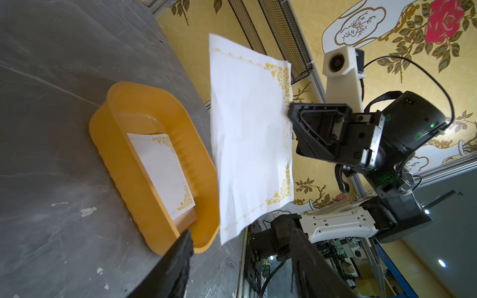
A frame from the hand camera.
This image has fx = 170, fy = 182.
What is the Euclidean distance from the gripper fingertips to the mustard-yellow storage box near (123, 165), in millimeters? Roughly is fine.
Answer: 176
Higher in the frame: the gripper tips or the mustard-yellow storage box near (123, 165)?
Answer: the mustard-yellow storage box near (123, 165)
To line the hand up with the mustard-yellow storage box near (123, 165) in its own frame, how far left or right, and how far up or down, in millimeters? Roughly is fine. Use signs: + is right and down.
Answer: -139, 23
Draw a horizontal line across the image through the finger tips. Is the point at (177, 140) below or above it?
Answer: above
